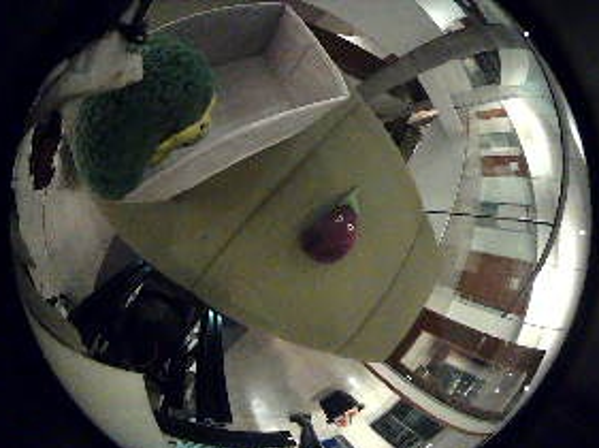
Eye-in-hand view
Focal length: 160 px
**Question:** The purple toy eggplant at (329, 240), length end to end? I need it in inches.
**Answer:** 5.2

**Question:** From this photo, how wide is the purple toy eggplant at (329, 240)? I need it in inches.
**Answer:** 3.5

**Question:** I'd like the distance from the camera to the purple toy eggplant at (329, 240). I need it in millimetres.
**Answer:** 305

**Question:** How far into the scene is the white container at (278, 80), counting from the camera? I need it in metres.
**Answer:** 0.287

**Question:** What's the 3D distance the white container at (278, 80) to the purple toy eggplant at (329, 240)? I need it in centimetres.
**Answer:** 37.5

